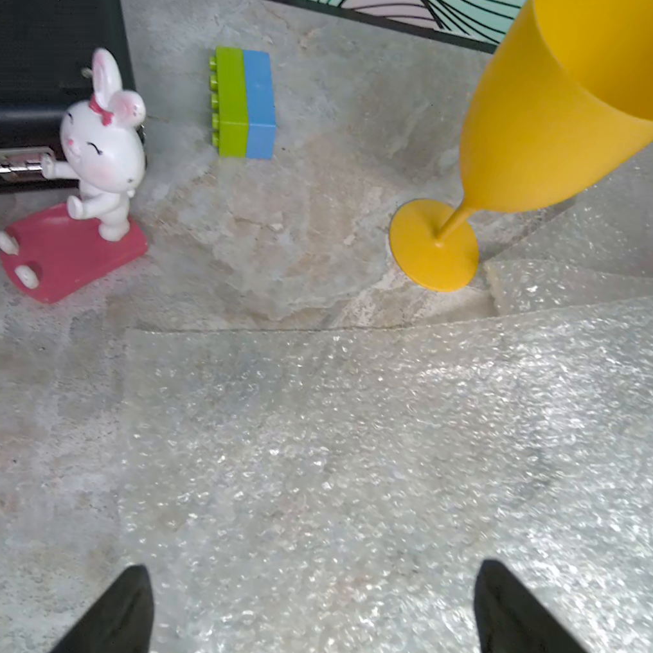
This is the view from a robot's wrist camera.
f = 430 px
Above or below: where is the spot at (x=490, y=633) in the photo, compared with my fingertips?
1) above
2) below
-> 2
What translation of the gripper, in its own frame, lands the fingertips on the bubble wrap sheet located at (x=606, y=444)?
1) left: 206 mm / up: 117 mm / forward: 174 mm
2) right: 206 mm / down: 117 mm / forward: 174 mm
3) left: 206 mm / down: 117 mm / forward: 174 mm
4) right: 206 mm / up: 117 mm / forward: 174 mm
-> 2
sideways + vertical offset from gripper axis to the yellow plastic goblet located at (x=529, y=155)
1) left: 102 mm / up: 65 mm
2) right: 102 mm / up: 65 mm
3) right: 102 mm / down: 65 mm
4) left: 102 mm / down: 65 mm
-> 2
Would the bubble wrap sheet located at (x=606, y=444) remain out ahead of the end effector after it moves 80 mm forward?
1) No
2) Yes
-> 2
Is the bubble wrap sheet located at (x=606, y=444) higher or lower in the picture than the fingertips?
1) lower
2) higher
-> 2
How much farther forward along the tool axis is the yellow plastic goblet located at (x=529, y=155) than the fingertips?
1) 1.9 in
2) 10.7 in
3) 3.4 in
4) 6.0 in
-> 4
